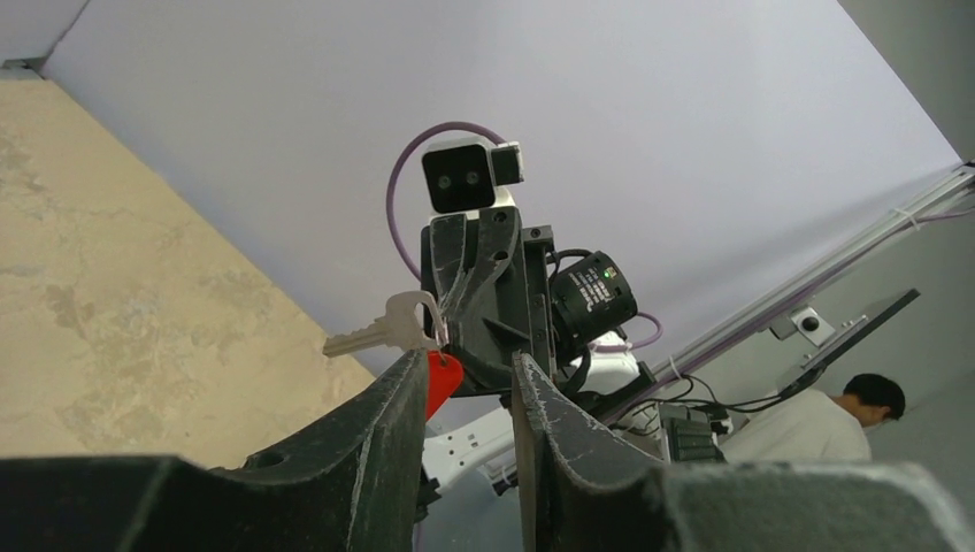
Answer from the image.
[request] I need the distance from the fingertips to the key at x=385, y=329. In m, please.
[reply] 0.048
